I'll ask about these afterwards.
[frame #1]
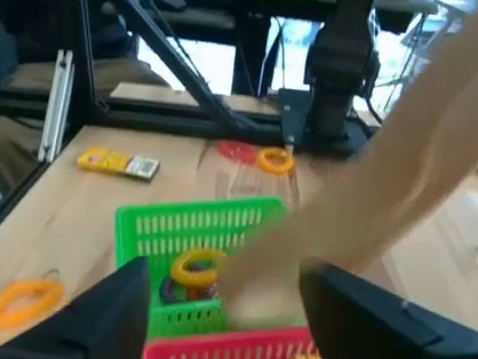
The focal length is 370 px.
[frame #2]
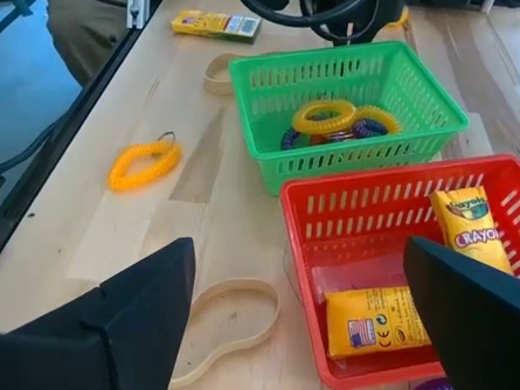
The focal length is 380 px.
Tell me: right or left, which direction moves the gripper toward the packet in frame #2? Right.
